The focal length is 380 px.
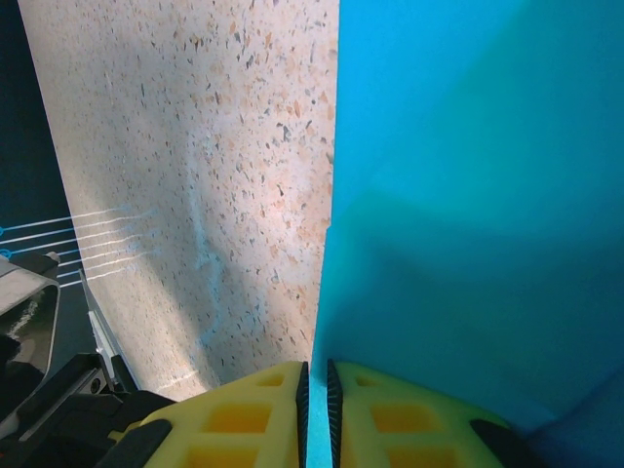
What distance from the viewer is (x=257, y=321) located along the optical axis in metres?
0.131

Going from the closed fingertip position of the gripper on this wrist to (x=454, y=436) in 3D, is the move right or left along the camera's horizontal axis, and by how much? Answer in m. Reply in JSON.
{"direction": "right", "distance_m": 0.020}

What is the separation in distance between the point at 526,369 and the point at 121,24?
198mm

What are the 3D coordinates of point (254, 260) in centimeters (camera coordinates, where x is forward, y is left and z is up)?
(12.2, 1.9, -0.7)

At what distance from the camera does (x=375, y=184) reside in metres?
0.072

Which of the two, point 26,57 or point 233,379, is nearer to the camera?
point 233,379

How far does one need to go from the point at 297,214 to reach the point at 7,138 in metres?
0.563

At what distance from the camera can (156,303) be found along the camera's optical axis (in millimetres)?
244

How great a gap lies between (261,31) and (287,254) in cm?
5.6

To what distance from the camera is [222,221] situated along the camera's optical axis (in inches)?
5.27

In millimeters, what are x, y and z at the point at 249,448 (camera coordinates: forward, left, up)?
(56, 10, -31)

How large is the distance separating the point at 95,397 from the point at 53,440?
1.8cm

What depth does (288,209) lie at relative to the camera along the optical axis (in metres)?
0.100

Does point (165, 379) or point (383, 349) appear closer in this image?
point (383, 349)

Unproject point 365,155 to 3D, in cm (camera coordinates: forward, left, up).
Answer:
(7.2, -1.0, 1.6)

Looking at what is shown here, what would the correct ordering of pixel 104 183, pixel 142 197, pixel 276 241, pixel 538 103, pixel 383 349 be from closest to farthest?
pixel 538 103 < pixel 383 349 < pixel 276 241 < pixel 142 197 < pixel 104 183

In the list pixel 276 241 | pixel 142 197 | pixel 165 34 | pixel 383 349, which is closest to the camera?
pixel 383 349

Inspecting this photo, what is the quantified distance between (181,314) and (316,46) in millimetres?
165

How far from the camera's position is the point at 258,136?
0.102 metres

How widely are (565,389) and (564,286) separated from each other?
1.5cm

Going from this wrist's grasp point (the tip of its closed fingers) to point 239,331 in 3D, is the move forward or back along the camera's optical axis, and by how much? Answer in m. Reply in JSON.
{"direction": "forward", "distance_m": 0.053}

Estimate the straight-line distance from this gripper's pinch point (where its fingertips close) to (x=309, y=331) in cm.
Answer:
1.6

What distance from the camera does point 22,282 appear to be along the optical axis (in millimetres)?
97

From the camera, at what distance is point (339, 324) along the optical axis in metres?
0.090

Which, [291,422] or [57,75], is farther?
[57,75]

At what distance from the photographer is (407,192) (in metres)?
0.067

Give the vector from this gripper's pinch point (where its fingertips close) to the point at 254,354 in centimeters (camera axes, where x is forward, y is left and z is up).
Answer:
(4.7, 2.3, -0.8)
